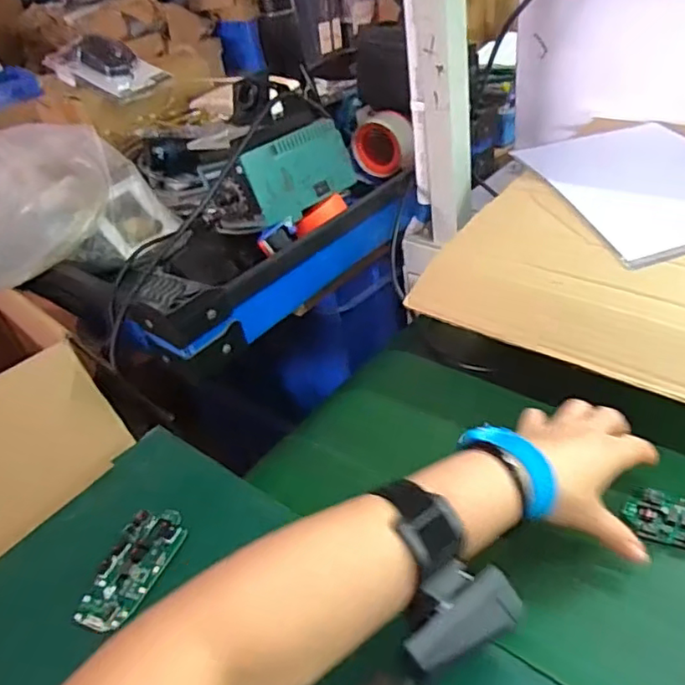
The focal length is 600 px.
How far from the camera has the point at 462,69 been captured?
66.1 cm

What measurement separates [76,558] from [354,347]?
495 mm

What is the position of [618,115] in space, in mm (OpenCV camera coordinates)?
(396, -324, 828)

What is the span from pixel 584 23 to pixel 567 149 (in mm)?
164

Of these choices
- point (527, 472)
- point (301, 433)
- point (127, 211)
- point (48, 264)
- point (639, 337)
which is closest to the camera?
point (527, 472)

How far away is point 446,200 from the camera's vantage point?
2.420 ft

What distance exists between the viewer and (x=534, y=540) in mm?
421

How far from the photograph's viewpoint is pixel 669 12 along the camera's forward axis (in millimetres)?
726

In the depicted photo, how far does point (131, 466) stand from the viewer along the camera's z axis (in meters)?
0.537

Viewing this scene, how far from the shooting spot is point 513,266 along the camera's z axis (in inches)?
22.38

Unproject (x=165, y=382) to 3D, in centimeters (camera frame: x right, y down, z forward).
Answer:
(-33.4, 7.7, 117.3)

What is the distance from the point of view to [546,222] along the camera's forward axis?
0.606 meters

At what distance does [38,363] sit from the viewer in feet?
1.905

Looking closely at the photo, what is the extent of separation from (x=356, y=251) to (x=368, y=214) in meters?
0.048

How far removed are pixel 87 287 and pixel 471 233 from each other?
1.525ft

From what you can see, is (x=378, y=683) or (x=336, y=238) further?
(x=336, y=238)

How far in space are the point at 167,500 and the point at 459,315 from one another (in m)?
0.307

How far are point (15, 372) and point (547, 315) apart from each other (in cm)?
48.8

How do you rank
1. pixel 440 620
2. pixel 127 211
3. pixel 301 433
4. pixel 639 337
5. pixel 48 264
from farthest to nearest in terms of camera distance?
1. pixel 127 211
2. pixel 48 264
3. pixel 301 433
4. pixel 639 337
5. pixel 440 620

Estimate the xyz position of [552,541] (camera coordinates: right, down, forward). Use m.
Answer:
(0.154, 0.145, 0.421)

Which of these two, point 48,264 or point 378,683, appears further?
point 48,264

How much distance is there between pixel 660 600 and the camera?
0.388m

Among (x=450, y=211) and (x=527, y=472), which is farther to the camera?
(x=450, y=211)
